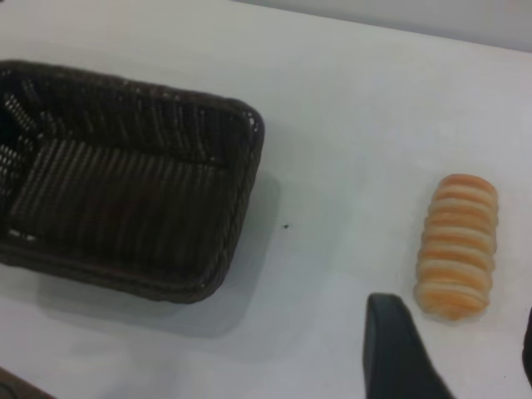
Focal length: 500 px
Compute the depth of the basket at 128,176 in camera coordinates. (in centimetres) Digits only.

57.9

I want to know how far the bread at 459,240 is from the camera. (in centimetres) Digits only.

44.7

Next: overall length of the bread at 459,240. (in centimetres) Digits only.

13.8

